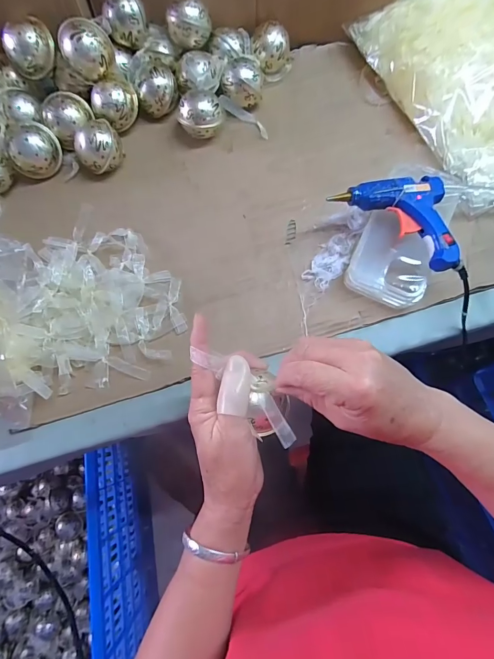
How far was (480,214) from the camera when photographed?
440 millimetres

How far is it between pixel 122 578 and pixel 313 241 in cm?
82.8

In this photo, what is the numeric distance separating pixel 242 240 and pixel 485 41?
0.372 meters

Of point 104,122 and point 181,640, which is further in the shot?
point 104,122

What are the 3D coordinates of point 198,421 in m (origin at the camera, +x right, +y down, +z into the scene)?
(-0.038, 0.073, 0.285)

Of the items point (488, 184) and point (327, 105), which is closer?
point (488, 184)

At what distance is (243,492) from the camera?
0.280 meters

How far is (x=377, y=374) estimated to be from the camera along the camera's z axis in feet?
0.772

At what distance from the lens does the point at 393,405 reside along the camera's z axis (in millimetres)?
243

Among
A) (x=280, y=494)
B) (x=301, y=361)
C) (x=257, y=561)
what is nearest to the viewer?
(x=301, y=361)

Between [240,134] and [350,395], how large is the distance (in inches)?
15.54

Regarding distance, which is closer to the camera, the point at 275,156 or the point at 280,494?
the point at 275,156

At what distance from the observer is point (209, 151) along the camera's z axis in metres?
0.471

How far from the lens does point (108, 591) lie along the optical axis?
0.714 metres

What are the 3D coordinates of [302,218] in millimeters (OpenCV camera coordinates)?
(68, -136, 441)

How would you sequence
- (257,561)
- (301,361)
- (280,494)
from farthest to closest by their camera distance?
1. (280,494)
2. (257,561)
3. (301,361)

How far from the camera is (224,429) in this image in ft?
0.889

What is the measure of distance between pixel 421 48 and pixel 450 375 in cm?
54.4

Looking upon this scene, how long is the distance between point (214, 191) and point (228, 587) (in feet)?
1.370

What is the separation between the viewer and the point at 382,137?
0.475m

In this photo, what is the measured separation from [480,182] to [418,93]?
5.37 inches

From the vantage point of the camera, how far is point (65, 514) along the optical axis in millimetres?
894

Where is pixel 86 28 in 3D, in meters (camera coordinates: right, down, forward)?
(-0.181, -0.338, 0.405)
